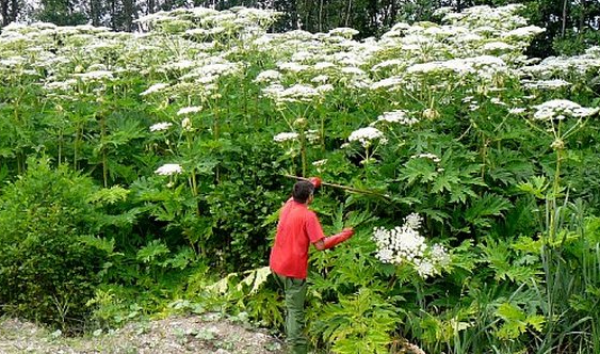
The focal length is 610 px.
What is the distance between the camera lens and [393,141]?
5941 mm

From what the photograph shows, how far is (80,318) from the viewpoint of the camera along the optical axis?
548 centimetres

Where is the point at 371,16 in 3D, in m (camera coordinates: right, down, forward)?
(3.31, -7.45, 28.45)

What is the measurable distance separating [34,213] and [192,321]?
5.52 feet

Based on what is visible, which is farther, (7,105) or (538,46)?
(538,46)

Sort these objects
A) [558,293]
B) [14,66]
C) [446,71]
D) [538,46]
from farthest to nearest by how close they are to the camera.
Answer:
[538,46], [14,66], [446,71], [558,293]

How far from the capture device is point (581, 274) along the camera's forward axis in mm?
4660

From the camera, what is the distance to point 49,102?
795 cm

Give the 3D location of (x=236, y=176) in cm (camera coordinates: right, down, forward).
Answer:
(-63, -1, 598)

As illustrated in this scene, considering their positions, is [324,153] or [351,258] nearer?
[351,258]

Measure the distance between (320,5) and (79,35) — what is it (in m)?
21.0

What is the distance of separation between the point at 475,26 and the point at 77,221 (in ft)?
16.3

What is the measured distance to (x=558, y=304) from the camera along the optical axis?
15.1 feet

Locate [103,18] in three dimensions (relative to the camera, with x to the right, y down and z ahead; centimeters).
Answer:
(-1234, -997, 3784)

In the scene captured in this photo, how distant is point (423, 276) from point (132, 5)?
35087 millimetres

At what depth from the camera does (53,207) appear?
17.7 ft

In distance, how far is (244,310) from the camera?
17.9 feet

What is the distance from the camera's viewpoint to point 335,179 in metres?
5.71

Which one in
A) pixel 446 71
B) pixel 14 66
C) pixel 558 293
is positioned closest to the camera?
pixel 558 293

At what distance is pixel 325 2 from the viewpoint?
92.8 ft

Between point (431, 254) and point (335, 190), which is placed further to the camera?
point (335, 190)

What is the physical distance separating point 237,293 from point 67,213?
5.59ft

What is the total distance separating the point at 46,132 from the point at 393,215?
424 centimetres
